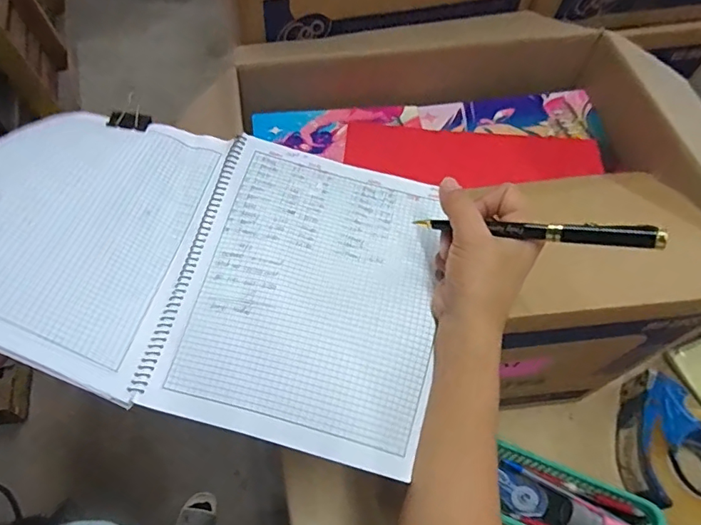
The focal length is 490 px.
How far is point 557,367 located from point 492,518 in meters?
0.261

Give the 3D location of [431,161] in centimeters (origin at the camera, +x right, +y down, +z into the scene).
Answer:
(8.7, -11.4, 60.6)

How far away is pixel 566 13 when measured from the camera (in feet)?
2.714

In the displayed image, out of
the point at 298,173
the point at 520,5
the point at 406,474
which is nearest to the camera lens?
the point at 406,474

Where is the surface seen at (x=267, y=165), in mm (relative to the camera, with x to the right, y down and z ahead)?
(-81, -89, 460)

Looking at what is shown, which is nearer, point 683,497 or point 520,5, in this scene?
point 683,497

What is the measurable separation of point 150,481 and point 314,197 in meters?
1.642

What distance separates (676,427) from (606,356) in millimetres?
178

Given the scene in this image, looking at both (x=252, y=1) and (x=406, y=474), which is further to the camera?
(x=252, y=1)

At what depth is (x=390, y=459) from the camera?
348 mm

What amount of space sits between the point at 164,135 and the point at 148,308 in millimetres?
190

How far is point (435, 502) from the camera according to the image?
0.328 metres

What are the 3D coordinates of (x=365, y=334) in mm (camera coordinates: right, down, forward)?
(9, 56, 376)

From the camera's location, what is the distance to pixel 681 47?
3.122 ft

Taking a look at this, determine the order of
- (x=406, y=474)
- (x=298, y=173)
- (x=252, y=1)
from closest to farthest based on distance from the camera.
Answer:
(x=406, y=474), (x=298, y=173), (x=252, y=1)

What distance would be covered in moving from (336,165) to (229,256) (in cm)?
14.9

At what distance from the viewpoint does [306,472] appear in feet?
1.973

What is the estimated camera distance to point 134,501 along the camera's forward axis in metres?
1.605

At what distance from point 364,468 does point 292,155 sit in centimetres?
29.2

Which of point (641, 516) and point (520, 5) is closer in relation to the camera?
point (641, 516)

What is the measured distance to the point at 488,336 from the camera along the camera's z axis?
0.341 meters

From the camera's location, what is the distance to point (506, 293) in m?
0.353

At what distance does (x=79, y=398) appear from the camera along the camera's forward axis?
160.1 cm
